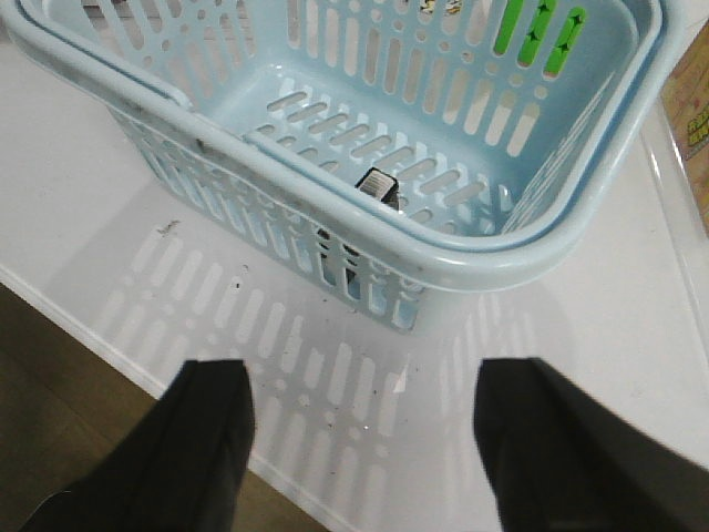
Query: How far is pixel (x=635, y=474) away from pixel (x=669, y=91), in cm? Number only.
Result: 49.8
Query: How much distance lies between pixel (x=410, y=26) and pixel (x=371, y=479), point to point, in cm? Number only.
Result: 31.0
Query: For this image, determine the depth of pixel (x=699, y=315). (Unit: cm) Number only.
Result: 40.2
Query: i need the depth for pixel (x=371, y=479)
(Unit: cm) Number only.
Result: 34.5
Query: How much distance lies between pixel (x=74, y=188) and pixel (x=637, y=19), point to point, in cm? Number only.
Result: 40.5
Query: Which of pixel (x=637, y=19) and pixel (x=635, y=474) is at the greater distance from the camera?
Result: pixel (x=637, y=19)
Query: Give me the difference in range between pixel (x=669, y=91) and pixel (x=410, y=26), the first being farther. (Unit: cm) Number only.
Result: 8.2
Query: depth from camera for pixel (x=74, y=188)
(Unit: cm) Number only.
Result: 43.7
